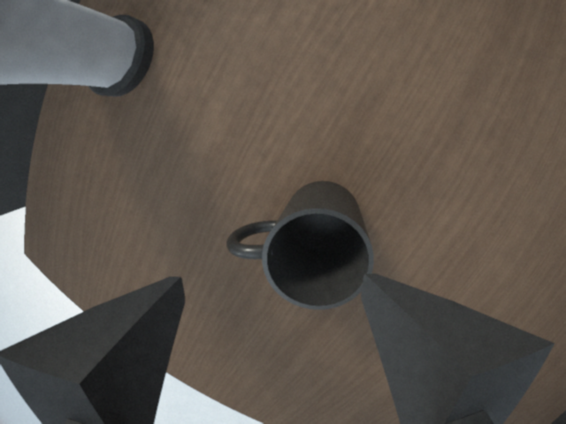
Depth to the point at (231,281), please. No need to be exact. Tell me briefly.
30 cm or so.
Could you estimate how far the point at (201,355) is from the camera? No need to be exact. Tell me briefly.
34 cm or so.
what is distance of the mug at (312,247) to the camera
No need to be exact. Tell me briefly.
Depth: 27 cm.
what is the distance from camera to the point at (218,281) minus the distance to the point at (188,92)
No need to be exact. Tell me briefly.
Approximately 5 cm.
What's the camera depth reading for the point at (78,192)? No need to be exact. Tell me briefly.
Estimated at 31 cm.
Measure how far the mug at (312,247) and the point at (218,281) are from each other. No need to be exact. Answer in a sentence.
It comes to 11 cm.
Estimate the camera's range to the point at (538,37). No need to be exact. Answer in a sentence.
It's about 17 cm away.
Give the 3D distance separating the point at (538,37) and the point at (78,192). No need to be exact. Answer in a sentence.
My estimate is 55 cm.
